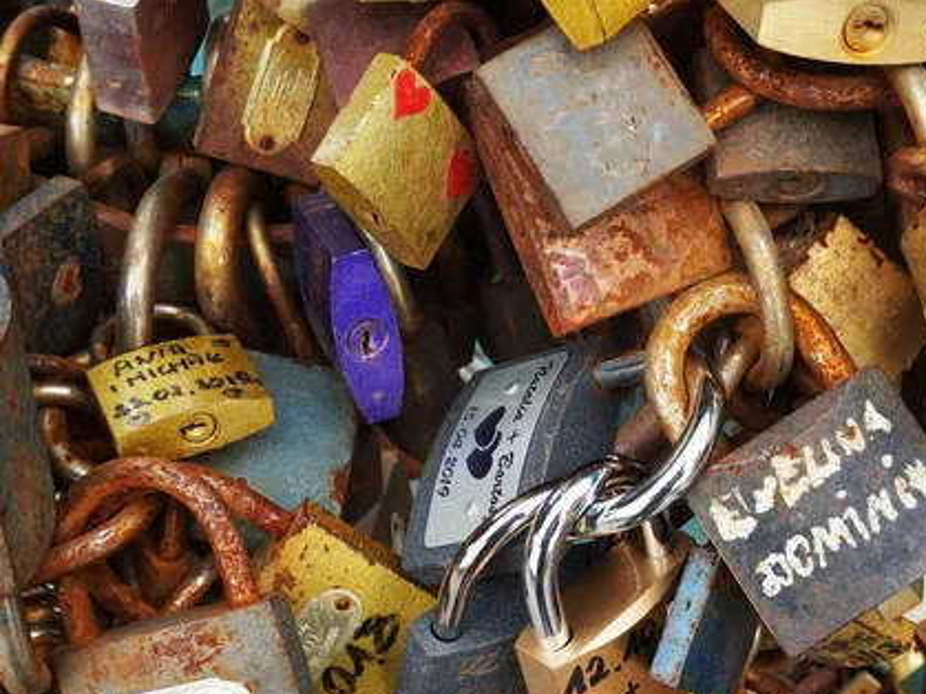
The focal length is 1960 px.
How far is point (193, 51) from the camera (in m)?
0.486
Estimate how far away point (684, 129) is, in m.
0.421
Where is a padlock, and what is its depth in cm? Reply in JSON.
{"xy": [191, 688], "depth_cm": 43.6}
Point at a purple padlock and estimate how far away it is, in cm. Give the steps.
Pixel: (350, 306)
Opposite edges: (310, 195), (390, 418)
Span in the image = √((390 − 310)² + (418 − 195)²) = 237 px
Real span ≈ 5.6 cm
Depth = focal length × real span / span in the image = 1960 × 5.6 / 237 = 46.3 cm
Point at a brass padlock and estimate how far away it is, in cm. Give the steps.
Pixel: (412, 142)
Opposite edges: (385, 248), (438, 5)
Span in the image = √((438 − 385)² + (248 − 5)²) = 249 px
Real span ≈ 5.5 cm
Depth = focal length × real span / span in the image = 1960 × 5.5 / 249 = 43.3 cm
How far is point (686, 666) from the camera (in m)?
0.443
